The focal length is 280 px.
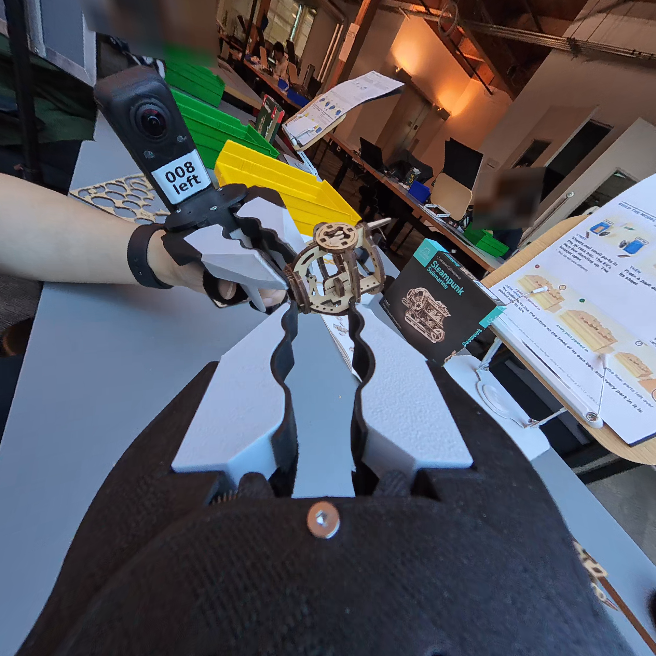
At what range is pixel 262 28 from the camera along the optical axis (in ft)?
16.104

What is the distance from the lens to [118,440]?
0.229m

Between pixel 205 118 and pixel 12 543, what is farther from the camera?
pixel 205 118

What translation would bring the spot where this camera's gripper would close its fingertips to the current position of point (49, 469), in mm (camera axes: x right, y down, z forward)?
(-199, 115, 45)

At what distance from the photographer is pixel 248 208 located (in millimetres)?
201

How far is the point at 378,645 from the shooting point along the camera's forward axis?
0.123 ft

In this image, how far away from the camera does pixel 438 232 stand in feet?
6.844

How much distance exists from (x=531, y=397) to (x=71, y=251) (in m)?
1.511

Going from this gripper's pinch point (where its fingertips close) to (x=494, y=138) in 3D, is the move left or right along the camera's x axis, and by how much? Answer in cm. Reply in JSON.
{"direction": "right", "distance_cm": 271.5}

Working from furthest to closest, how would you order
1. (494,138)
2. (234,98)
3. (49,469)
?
(494,138) → (234,98) → (49,469)

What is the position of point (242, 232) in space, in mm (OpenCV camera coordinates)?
(-63, -71, 204)

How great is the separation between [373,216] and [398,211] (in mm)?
832

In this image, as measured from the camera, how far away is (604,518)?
46.3cm

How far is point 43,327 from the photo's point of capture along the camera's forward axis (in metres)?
0.262

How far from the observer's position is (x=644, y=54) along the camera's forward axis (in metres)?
2.967

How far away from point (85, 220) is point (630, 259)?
0.702 m

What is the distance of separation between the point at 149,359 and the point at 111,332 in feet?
0.164

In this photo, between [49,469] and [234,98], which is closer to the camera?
[49,469]

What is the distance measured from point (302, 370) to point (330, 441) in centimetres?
10.1

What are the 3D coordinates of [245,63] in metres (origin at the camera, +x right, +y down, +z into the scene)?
(-1.253, -4.041, 4.198)

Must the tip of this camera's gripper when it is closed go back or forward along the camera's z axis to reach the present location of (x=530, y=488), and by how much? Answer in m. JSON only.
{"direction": "back", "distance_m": 0.095}

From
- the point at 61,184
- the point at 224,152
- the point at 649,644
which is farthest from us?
the point at 61,184

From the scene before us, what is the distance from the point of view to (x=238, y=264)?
0.158m

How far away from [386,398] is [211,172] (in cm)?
83.2

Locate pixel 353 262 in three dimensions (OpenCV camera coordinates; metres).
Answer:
(0.013, -0.033, 0.140)

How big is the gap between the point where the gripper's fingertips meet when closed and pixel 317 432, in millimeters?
217

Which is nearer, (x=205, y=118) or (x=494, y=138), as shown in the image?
(x=205, y=118)
